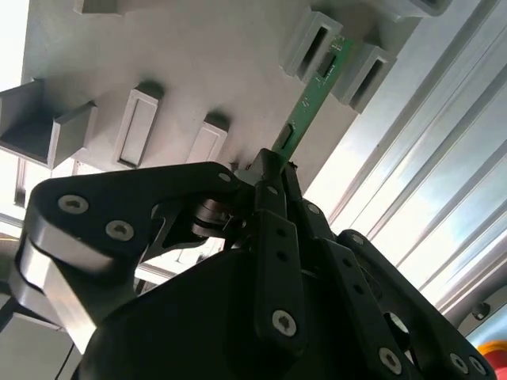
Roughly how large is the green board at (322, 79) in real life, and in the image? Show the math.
True span ≈ 6.2 cm
Edges: (279, 153), (347, 39)
Span in pixels = √((347 - 279)² + (153 - 39)²) = 133 px
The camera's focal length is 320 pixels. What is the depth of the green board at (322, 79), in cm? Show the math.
Distance = focal length × true span / span in pixels = 320 × 6.2 / 133 = 14.9 cm
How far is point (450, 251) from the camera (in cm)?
27.2
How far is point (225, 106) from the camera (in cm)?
20.5
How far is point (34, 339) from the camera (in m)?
1.201
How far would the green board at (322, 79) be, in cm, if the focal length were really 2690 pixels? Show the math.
Distance = focal length × true span / span in pixels = 2690 × 6.2 / 133 = 125.4 cm
